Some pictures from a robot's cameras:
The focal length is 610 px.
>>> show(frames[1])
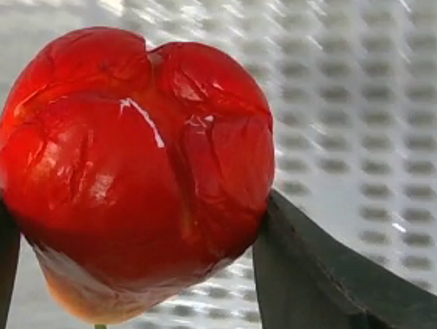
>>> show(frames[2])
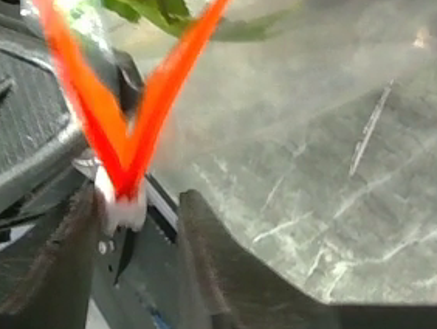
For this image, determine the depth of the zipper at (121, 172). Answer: roughly 127mm
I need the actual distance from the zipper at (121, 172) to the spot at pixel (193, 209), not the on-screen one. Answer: roughly 17mm
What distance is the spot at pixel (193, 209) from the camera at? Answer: roughly 126mm
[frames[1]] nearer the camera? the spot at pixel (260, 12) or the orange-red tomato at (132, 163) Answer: the orange-red tomato at (132, 163)
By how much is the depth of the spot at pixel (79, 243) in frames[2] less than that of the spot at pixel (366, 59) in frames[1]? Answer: 119mm
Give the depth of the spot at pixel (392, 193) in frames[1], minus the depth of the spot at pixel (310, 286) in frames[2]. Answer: -68mm
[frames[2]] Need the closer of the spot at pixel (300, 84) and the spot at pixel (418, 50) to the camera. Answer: the spot at pixel (418, 50)
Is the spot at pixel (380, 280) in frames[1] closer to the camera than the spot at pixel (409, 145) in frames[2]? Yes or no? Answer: yes
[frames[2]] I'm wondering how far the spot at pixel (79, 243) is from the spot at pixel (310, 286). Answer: roughly 213mm
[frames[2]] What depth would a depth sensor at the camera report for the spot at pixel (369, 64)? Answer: roughly 266mm
